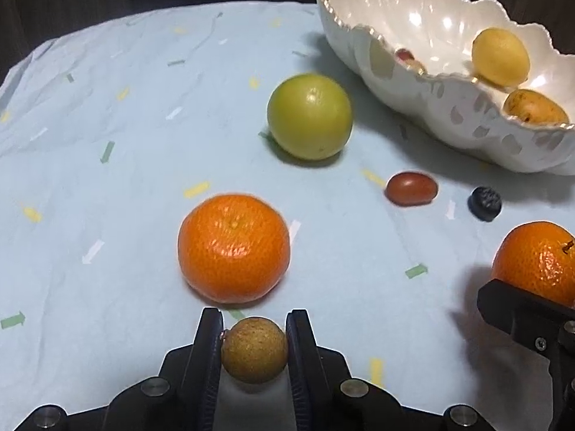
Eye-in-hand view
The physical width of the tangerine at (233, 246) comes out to 4.4 cm.
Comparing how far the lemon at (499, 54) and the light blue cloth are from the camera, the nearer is the light blue cloth.
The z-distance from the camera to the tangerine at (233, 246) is 13.2 cm.
